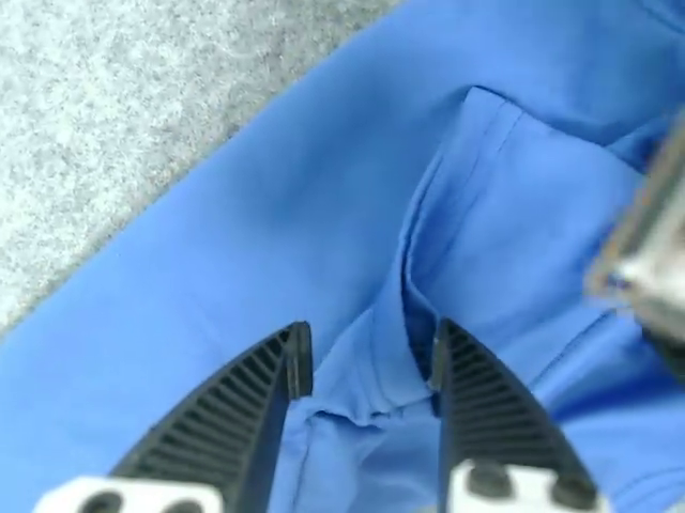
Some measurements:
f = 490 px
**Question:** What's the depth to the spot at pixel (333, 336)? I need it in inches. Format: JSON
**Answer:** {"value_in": 5.7}

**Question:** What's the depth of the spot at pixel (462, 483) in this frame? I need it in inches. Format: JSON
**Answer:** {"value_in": 2.9}

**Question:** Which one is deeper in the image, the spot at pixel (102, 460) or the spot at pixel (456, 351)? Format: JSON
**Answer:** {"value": "spot at pixel (102, 460)"}

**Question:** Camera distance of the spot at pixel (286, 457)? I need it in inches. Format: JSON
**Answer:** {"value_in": 6.0}

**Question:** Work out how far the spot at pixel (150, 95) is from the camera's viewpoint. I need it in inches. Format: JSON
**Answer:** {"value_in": 6.2}

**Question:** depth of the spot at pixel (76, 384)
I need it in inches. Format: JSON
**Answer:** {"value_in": 6.3}

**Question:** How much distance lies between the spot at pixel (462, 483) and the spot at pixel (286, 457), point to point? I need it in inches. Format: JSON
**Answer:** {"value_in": 3.6}

